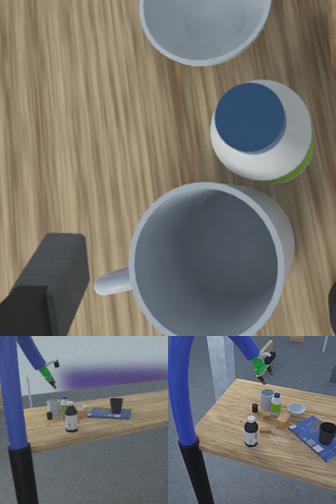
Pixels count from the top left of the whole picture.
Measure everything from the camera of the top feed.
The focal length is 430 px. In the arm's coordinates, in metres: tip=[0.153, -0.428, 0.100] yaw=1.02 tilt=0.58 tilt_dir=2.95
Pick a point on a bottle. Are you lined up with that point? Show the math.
Bottle: pixel (262, 131)
Spot straight below the gripper: (278, 219)
Error right in the picture ≈ 0.002 m
Error up in the picture ≈ 0.042 m
Picture right, in the arm's axes = (cos(yaw), sin(yaw)) = (cos(1.02), sin(1.02)) = (0.523, 0.852)
Picture up, in the arm's axes = (-sin(yaw), cos(yaw)) = (-0.852, 0.523)
Move = error right × picture right + error up × picture up = 0.002 × (0.523, 0.852) + 0.042 × (-0.852, 0.523) = (-0.035, 0.024) m
Goal = tip + move = (0.153, -0.428) + (-0.035, 0.024) = (0.118, -0.404) m
Length of the move = √((-0.035)² + 0.024²) = 0.042 m
Lined up (within 0.02 m)? 0.042 ≥ 0.02, so no
